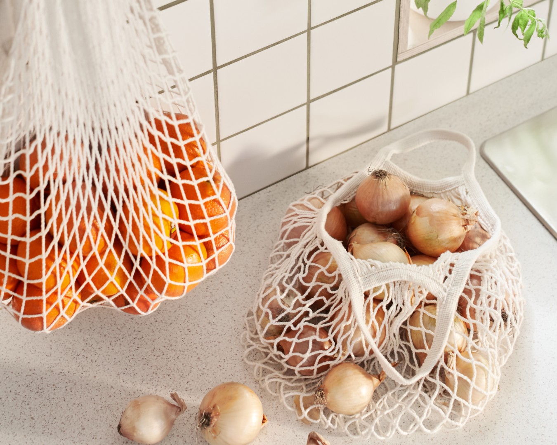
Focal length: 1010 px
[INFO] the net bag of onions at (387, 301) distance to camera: 1054 mm
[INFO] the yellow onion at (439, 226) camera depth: 1084 mm
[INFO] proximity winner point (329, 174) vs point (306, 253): point (306, 253)
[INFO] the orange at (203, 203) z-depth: 1005 mm
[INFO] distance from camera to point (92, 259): 985 mm
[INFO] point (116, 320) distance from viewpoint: 1149 mm
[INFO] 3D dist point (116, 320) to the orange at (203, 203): 223 mm
